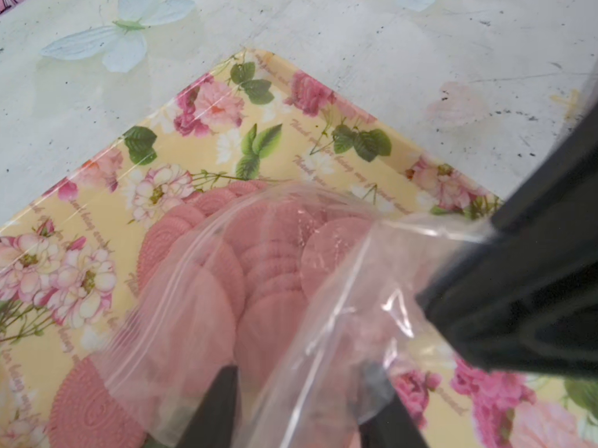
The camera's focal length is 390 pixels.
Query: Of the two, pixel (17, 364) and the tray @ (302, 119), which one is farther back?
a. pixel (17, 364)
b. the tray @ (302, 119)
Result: b.
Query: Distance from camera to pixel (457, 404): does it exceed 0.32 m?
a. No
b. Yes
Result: a.
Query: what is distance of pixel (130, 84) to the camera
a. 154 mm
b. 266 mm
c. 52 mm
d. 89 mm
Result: b.
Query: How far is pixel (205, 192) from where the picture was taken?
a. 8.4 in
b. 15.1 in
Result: a.
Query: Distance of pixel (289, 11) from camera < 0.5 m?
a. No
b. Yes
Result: b.
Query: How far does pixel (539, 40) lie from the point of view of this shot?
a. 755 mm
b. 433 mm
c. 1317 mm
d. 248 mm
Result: d.
